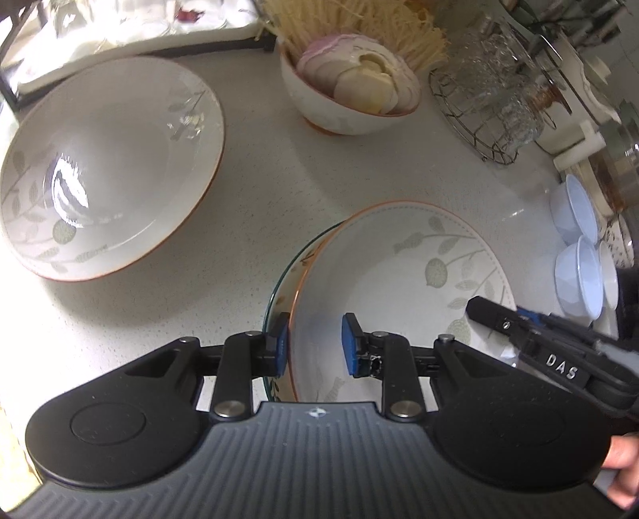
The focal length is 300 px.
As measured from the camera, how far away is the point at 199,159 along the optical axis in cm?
17.9

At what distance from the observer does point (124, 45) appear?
0.18m

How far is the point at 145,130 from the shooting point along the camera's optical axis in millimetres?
189

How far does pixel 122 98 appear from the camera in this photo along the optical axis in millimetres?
179

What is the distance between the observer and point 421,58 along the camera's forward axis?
0.630ft

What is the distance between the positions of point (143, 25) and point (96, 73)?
9.6cm

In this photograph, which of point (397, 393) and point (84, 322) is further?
point (84, 322)

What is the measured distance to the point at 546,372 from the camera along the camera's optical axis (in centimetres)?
13.1

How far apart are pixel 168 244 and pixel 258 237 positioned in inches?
2.40

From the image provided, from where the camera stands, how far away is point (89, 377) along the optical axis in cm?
13.3

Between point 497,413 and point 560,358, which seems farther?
point 560,358

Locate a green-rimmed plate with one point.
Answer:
[276, 292]

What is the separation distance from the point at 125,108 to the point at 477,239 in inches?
11.31

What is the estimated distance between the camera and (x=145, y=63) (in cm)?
16.9

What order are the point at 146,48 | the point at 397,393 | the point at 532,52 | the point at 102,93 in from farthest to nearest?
the point at 532,52 > the point at 146,48 > the point at 102,93 > the point at 397,393

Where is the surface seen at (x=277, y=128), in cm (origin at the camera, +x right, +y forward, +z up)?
(-3.4, 22.8, 9.9)

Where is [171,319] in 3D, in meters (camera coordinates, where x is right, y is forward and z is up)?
(-0.090, 0.164, -0.042)

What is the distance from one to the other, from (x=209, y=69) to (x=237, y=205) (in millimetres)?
145
